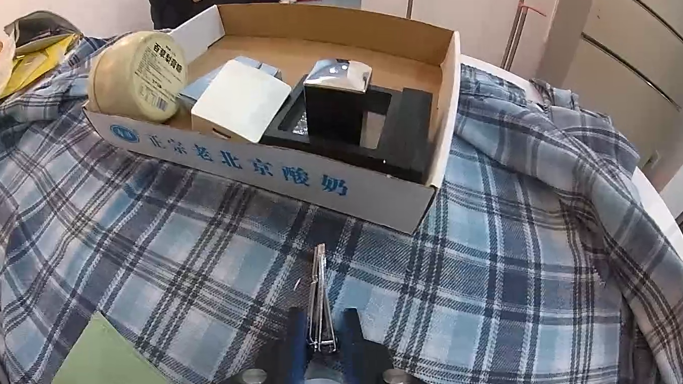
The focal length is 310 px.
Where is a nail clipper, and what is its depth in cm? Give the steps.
Position in the image: (319, 293)
Edge pixels: (312, 261), (324, 352)
Apparent span = sqrt((324 - 312)^2 + (352 - 261)^2) = 92 px
True span: about 4.1 cm
Depth = focal length * true span / apparent span = 310 * 4.1 / 92 = 13.8 cm
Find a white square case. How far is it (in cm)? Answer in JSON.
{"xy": [241, 101], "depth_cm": 16.2}
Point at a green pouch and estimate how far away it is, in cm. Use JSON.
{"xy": [102, 370], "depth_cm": 11.2}
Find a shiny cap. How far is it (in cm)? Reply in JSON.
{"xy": [336, 111], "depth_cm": 14.8}
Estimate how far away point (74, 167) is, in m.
0.189
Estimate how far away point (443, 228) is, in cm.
15.2
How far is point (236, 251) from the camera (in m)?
0.148
